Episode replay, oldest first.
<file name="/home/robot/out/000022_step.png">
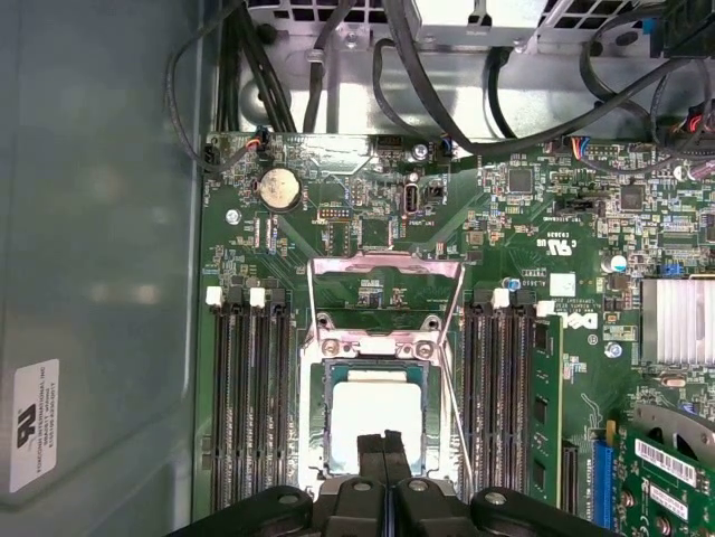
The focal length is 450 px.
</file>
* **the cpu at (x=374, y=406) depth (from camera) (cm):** 21
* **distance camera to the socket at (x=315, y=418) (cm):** 22
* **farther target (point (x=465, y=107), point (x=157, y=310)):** point (x=465, y=107)
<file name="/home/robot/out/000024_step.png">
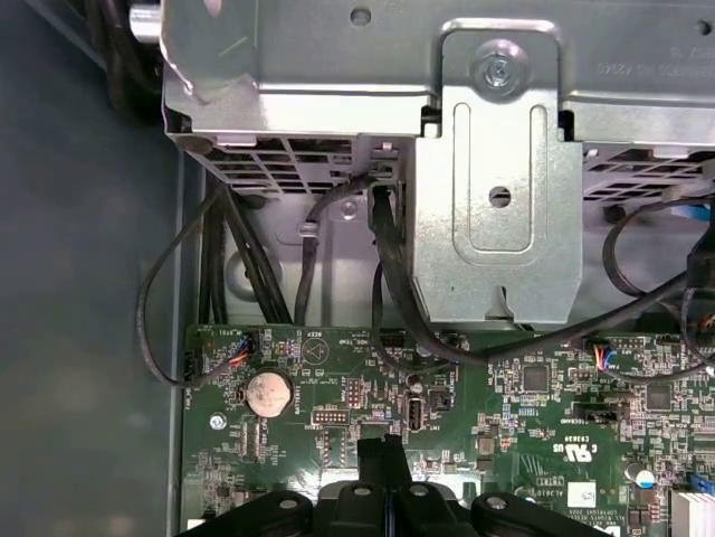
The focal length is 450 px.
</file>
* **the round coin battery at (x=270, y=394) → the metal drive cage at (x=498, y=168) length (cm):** 14
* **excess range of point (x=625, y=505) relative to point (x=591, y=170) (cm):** 4
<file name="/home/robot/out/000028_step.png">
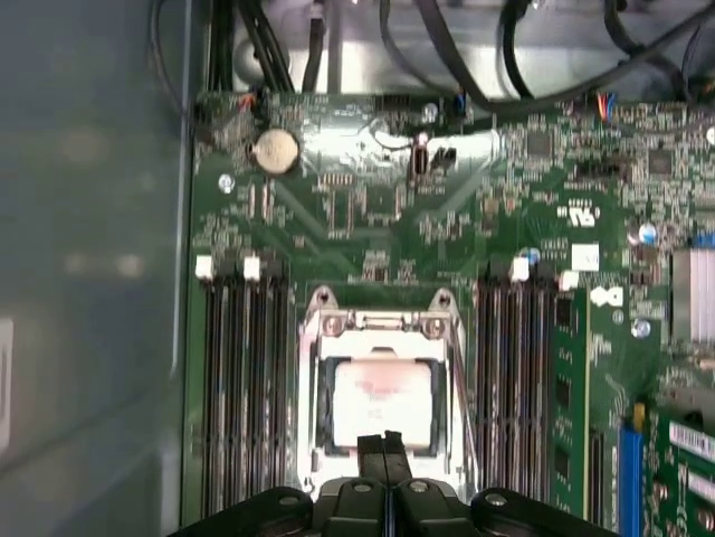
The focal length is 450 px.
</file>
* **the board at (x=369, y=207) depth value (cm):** 21
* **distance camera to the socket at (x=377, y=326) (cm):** 20
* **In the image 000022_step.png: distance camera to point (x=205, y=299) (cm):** 22
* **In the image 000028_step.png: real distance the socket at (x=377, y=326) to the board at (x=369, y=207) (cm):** 6
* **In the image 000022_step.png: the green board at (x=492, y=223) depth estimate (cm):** 23
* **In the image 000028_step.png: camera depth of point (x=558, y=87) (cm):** 22
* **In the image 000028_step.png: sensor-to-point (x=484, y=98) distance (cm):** 19
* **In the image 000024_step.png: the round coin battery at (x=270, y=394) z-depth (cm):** 20
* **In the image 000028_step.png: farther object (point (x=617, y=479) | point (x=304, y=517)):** point (x=617, y=479)
